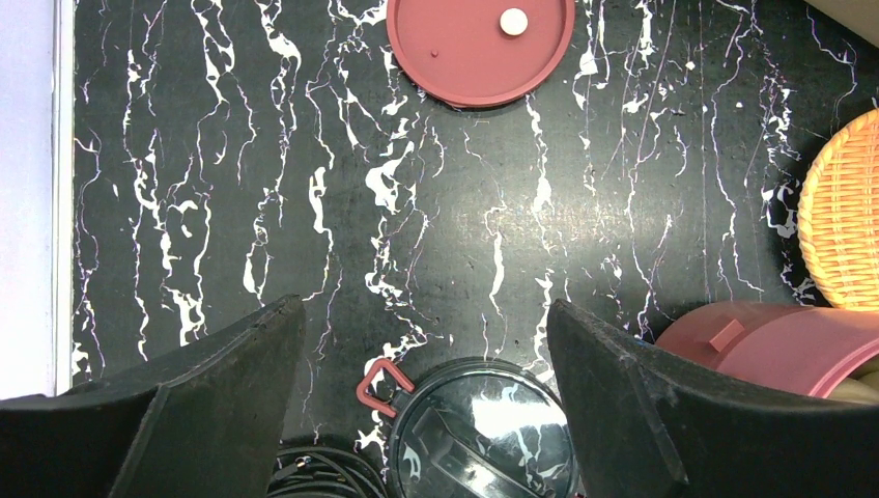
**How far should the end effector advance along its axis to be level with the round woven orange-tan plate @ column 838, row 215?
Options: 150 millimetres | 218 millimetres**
150 millimetres

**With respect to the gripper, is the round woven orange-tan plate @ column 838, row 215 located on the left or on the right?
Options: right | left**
right

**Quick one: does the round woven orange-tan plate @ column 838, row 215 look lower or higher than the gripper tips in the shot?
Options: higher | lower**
higher

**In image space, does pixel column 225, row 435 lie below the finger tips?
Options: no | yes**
yes

